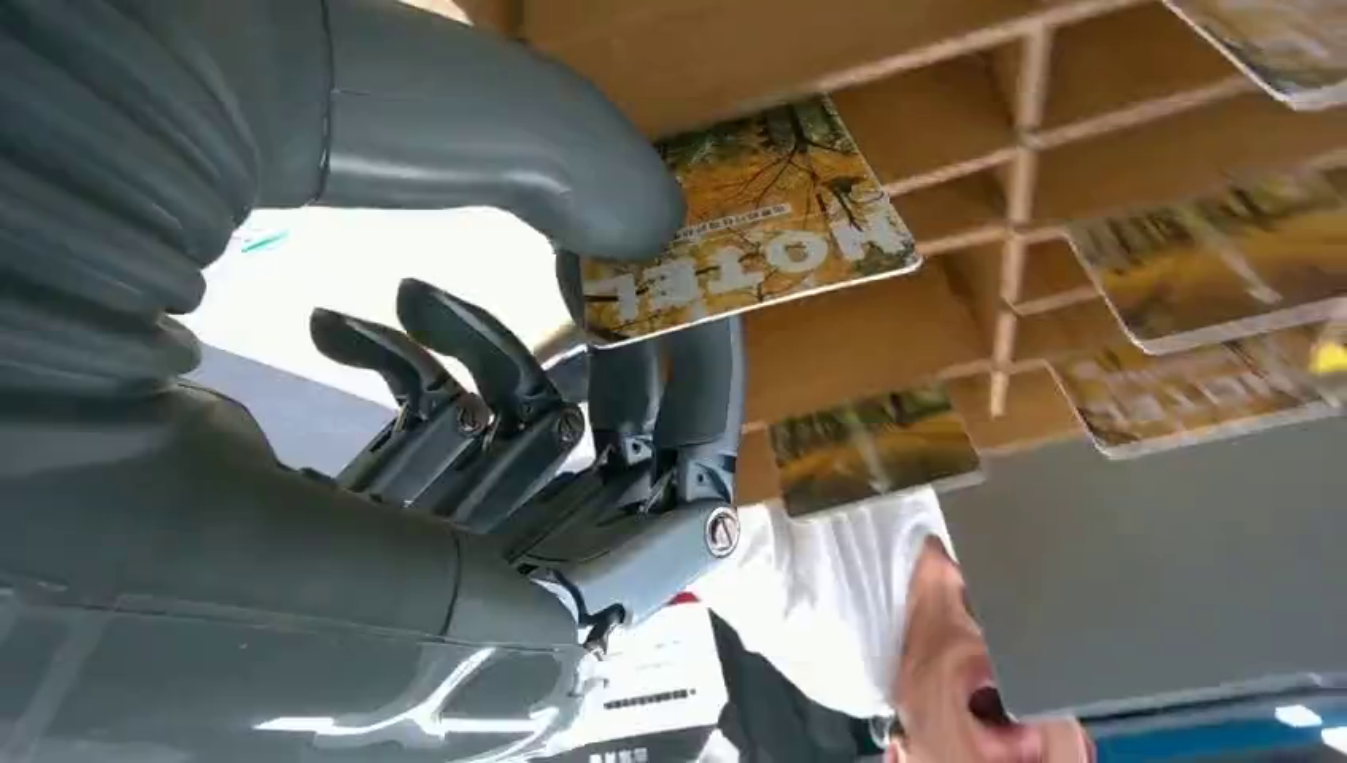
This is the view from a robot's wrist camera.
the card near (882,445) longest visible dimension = 56 mm.
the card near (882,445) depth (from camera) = 207 mm.
